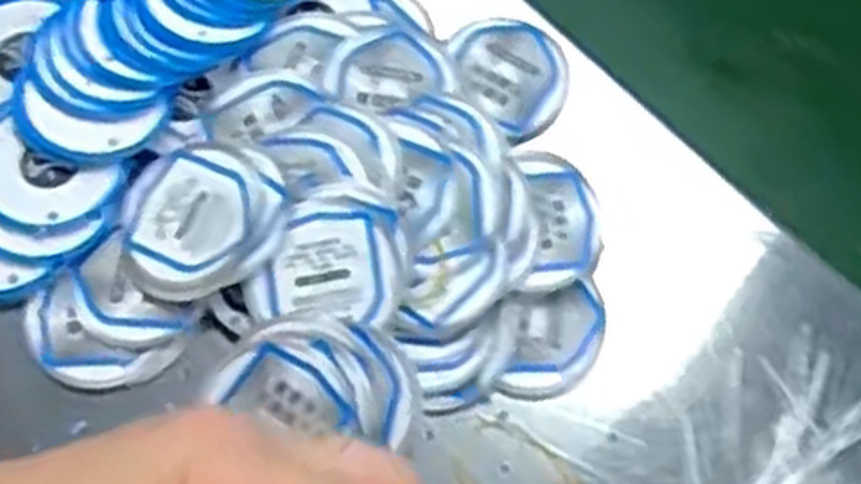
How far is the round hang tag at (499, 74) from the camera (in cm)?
44.3
